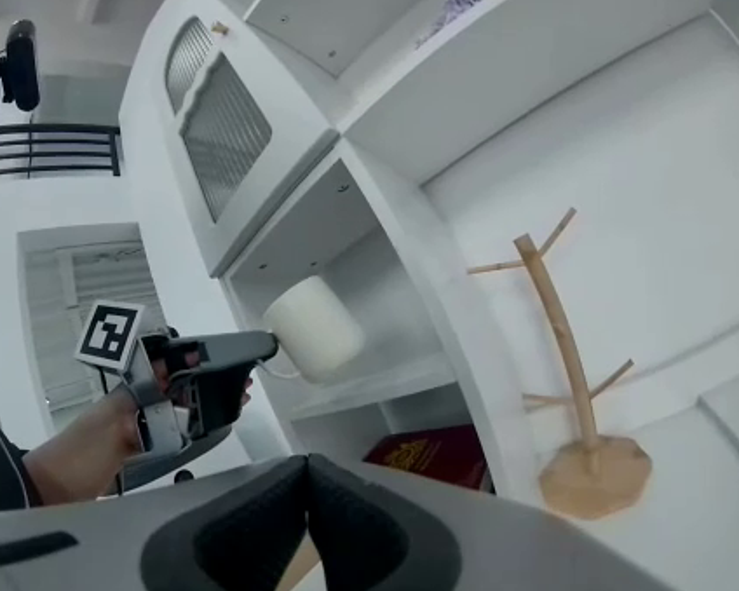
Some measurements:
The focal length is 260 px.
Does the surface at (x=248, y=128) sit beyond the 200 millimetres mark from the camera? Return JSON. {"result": true}
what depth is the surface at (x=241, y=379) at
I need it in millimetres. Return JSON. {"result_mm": 249}
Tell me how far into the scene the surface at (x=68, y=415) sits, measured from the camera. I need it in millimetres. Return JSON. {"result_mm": 1745}
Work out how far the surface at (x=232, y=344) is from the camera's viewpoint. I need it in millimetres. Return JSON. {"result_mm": 222}
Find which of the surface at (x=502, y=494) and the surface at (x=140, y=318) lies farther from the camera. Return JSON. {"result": "surface at (x=502, y=494)"}
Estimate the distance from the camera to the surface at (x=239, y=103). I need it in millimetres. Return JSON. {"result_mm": 304}
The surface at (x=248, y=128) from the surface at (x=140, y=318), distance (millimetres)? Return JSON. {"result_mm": 279}
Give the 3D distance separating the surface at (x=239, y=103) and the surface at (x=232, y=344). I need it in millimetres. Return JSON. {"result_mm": 334}
